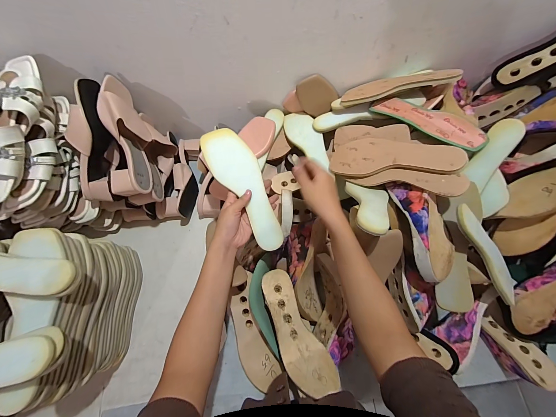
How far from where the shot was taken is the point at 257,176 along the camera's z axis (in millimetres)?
452

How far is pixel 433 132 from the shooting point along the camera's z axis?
47.7cm

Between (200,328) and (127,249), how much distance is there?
33.2 centimetres

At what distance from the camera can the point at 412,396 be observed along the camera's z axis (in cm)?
27.4

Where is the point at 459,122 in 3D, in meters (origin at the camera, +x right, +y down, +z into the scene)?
(0.359, -0.170, 0.482)

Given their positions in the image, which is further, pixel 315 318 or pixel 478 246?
pixel 315 318

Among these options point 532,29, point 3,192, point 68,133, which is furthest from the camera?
point 532,29

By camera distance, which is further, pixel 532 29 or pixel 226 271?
pixel 532 29

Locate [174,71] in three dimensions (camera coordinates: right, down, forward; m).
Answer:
(-0.225, -0.298, 0.530)

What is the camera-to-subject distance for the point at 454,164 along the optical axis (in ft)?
1.403

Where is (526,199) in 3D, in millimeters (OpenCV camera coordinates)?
(480, -18, 471)

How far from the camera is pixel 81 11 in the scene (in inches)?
16.54

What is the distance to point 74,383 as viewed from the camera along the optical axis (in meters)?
0.384

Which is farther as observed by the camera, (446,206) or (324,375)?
(446,206)

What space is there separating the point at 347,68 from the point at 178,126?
45.7 cm

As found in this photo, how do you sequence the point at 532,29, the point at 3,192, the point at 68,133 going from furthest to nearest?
1. the point at 532,29
2. the point at 68,133
3. the point at 3,192

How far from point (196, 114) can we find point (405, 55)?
1.693ft

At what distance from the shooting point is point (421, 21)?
18.83 inches

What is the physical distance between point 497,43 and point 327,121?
1.304 ft

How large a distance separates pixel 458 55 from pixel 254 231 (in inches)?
24.15

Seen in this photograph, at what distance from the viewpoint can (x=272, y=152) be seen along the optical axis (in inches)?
25.10

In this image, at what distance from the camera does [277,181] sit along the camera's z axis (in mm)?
599

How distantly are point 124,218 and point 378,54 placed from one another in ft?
2.328
